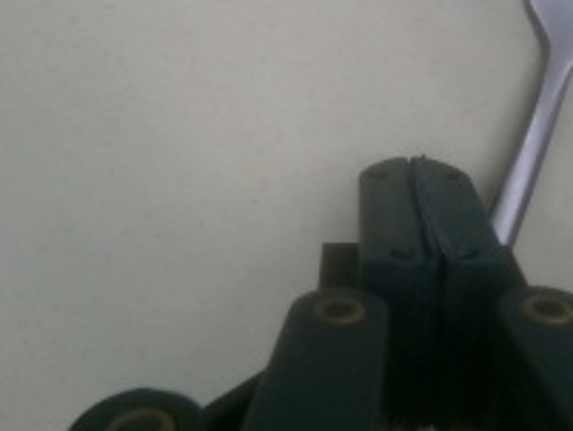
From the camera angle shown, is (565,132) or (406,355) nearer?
(406,355)

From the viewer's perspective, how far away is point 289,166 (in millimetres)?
119

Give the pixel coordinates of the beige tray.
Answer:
(35, 35)

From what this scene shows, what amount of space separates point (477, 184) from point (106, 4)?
8.0 centimetres

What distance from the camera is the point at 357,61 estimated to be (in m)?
0.118

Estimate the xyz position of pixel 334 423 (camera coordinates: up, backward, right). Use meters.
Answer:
(-0.018, -0.057, 0.004)

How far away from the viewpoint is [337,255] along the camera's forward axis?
8.7cm

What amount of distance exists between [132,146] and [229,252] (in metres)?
0.028

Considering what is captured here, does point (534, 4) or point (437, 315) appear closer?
point (437, 315)

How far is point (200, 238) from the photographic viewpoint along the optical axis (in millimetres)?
120

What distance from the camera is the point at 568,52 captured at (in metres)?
0.111

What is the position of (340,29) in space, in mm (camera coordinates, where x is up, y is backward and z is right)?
(36, -118, 11)

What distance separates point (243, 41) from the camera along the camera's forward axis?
0.120 m

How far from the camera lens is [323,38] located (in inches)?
4.67

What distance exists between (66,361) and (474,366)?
79 mm

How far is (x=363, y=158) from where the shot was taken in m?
0.117

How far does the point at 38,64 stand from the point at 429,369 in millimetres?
94
